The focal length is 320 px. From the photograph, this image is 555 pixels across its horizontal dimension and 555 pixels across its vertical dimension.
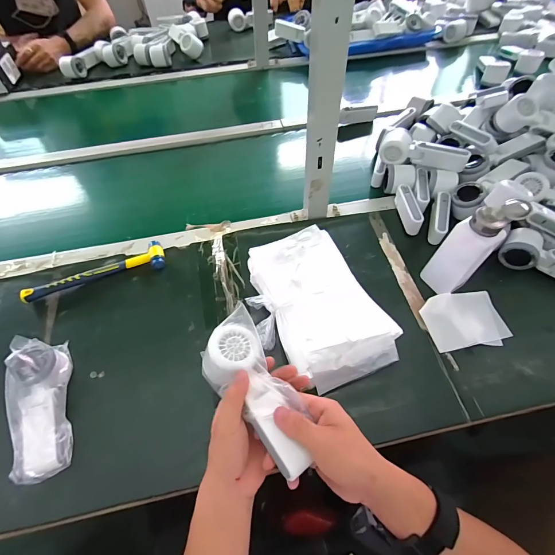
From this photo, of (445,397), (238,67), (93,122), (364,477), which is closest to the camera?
(364,477)

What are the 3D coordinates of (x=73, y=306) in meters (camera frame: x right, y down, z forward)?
(-0.350, 0.050, 0.545)

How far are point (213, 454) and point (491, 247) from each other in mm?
451

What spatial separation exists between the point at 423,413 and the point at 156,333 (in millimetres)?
428

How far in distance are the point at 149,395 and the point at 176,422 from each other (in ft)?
0.192

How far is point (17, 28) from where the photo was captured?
47.71 inches

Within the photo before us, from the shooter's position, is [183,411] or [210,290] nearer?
[183,411]

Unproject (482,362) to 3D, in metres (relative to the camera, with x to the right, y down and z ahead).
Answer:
(0.317, 0.132, 0.494)

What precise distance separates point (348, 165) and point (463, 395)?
0.517 metres

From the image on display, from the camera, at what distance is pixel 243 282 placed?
1.856 ft

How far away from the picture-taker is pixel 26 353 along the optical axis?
432 mm

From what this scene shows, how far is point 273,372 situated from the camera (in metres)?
0.378

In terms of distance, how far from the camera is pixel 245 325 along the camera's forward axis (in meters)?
0.359

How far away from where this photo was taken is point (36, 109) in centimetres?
105.2

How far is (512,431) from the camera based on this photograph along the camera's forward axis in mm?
1187

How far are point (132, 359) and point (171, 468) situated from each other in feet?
0.572

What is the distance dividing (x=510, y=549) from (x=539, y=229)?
0.489 m

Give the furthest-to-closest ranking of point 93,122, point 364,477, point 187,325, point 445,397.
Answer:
point 93,122, point 187,325, point 445,397, point 364,477

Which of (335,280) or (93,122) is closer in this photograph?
(335,280)

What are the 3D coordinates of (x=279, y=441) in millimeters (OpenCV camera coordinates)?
(2, 165, 320)

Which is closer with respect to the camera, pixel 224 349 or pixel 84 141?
pixel 224 349

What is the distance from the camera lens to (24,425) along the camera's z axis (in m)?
0.418

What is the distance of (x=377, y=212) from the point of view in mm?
649
